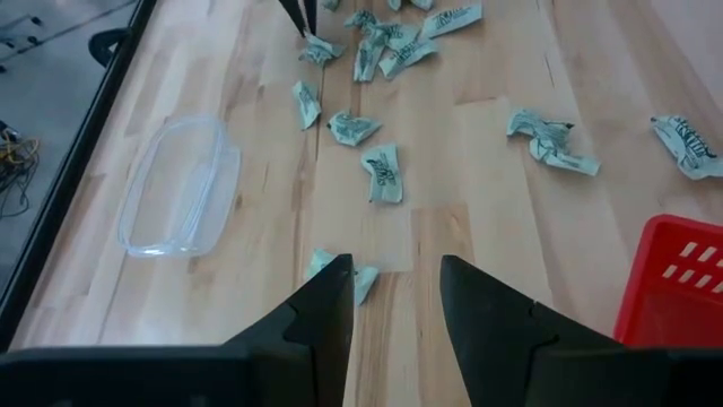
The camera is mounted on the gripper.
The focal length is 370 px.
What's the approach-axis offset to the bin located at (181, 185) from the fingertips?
29.5 centimeters.
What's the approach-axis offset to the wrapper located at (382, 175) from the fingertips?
19.7 centimeters.
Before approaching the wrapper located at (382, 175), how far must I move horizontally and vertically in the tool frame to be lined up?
0.3 centimeters to the right, 2.4 centimeters down.
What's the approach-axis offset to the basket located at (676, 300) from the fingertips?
8.2 centimeters.
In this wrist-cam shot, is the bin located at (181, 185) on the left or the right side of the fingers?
Left.
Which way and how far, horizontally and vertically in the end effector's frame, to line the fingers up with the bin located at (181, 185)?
21.8 centimeters to the left, 6.2 centimeters down.
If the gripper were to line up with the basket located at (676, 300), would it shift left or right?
Right.
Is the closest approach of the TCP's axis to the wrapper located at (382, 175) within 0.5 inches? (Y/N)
N.
